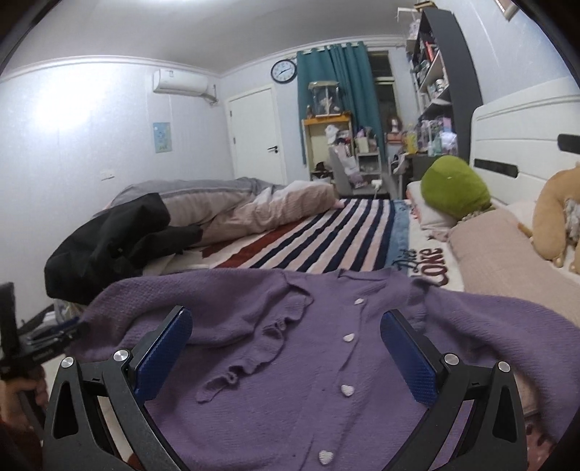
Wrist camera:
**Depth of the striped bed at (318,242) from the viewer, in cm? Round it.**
I'd estimate 79 centimetres.

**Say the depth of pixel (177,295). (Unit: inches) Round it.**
It's roughly 12 inches from the lens.

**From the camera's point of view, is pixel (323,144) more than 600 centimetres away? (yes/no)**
no

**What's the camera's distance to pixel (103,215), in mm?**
Its depth is about 336 millimetres.

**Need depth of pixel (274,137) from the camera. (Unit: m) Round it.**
The camera is 3.17 metres from pixel (274,137).

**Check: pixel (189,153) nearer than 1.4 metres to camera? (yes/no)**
no

